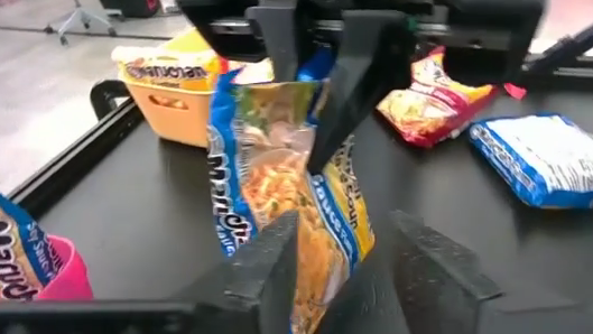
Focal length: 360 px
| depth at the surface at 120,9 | 3.351 metres |
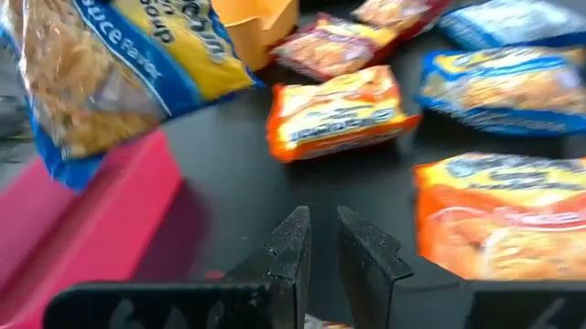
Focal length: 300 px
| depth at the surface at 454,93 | 0.274 metres |
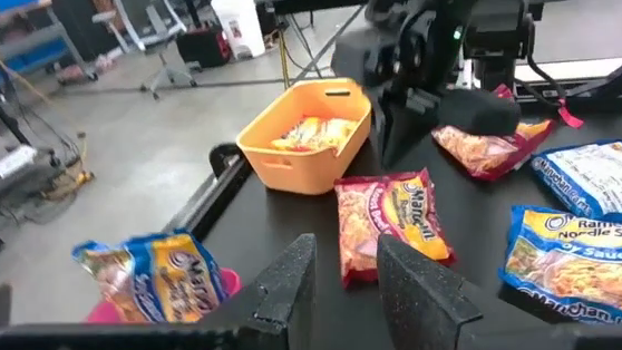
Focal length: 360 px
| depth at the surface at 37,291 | 1.704 metres |
